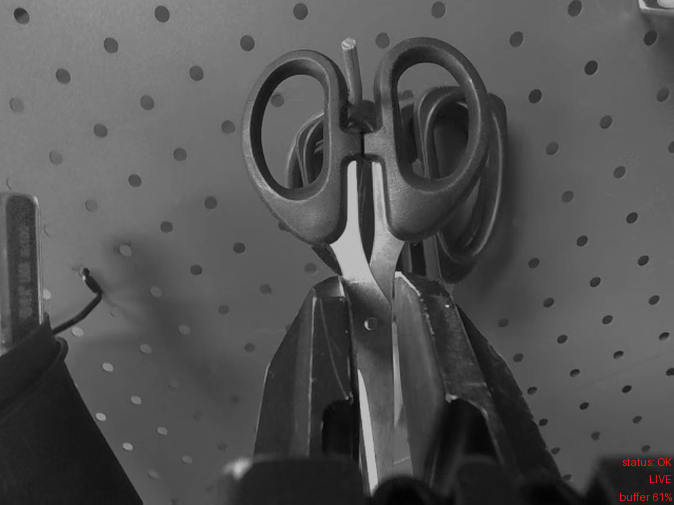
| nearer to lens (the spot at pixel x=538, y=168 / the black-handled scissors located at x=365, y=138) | The black-handled scissors located at x=365, y=138 |
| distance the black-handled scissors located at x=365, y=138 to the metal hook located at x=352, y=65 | 22mm |
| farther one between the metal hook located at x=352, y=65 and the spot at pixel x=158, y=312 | The spot at pixel x=158, y=312 |
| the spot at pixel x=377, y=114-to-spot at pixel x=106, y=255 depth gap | 110mm |
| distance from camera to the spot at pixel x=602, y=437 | 266mm |
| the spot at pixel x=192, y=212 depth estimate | 203mm |
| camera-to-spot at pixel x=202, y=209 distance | 202mm |
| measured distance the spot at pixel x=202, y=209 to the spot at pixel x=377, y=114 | 128mm |
